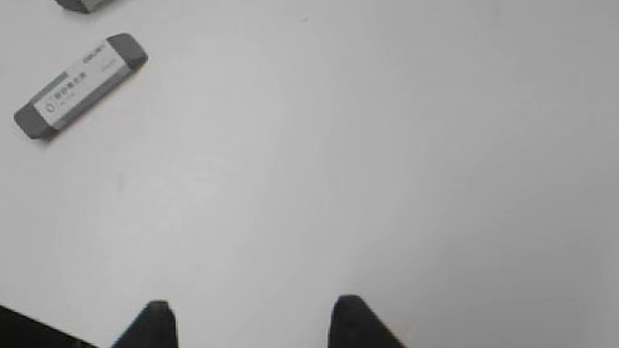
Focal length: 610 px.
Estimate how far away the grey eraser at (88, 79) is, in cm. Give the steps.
Actual size ≈ 6.4 cm
Opposite edges: (23, 132), (136, 41)
Size in the image = √((136 - 23)² + (132 - 41)²) = 145 px
Depth = focal length · actual size / size in the image = 610 · 6.4 / 145 = 26.9 cm
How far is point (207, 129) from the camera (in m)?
0.274
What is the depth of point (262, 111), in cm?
27.4
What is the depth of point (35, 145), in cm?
27.6
